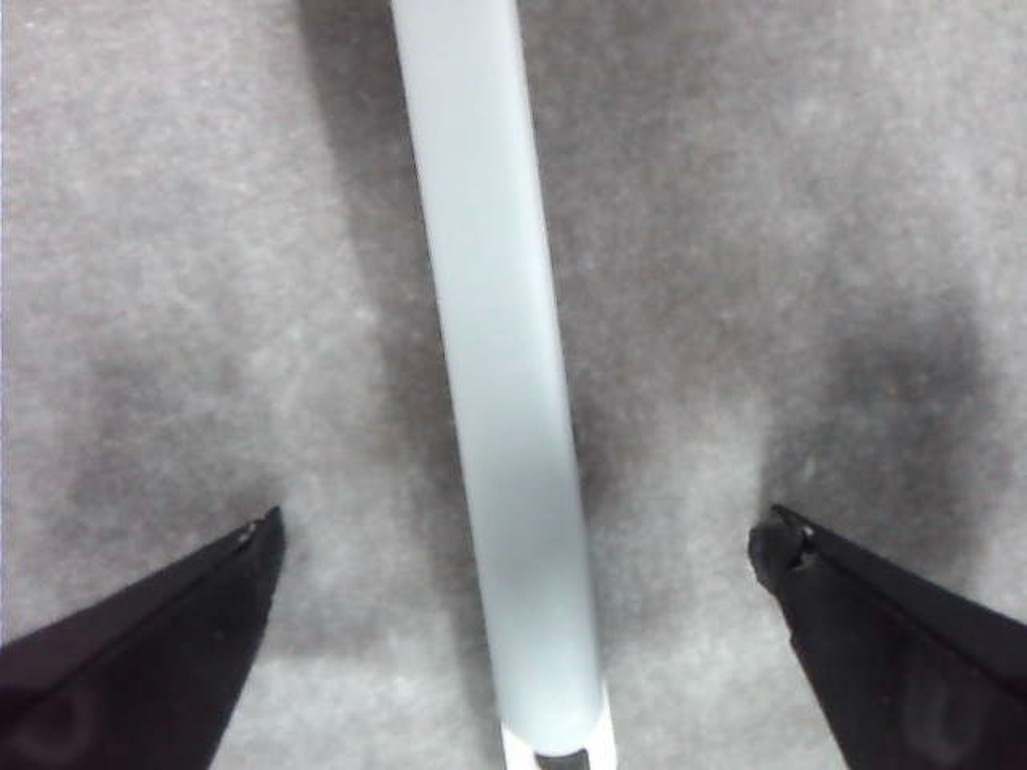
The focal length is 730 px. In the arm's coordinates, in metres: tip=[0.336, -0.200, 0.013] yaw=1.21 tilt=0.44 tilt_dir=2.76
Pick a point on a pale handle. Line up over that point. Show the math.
Pale handle: pixel (496, 403)
Where the gripper would land: (525, 533)
Offset right in the image ~ -0.004 m
Offset up in the image ~ 0.023 m
Image right, in the arm's axes = (cos(yaw), sin(yaw)) = (cos(1.21), sin(1.21)) = (0.353, 0.936)
Image up, in the arm's axes = (-sin(yaw), cos(yaw)) = (-0.936, 0.353)
Move = offset right * image right + offset up * image up = -0.004 * (0.353, 0.936) + 0.023 * (-0.936, 0.353) = (-0.023, 0.004) m
Goal = tip + move = (0.336, -0.200) + (-0.023, 0.004) = (0.313, -0.196) m
Distance to move = sqrt((-0.023)**2 + 0.004**2) = 0.023 m
Already lined up (within 0.02 m)? 0.023 >= 0.02, so no
